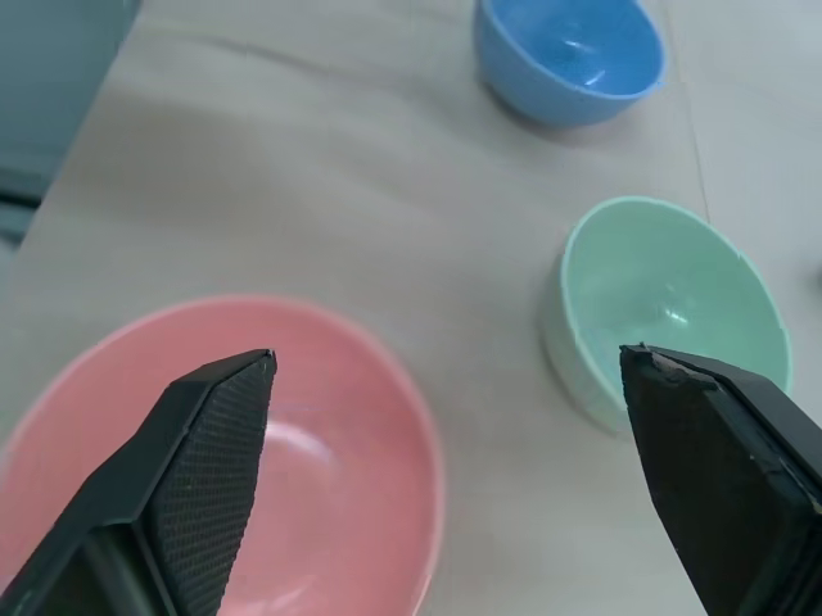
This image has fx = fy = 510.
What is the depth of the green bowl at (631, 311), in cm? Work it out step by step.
Real size: about 12.4 cm
Opposite edges: (542, 333), (762, 281)
Size in the image = sqrt((762 - 542)^2 + (333 - 281)^2) = 226 px
Distance = focal length * real size / size in the image = 510 * 12.4 / 226 = 28.0 cm
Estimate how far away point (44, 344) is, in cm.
20.4
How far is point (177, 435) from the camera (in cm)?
6.6
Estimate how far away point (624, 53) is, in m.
0.346
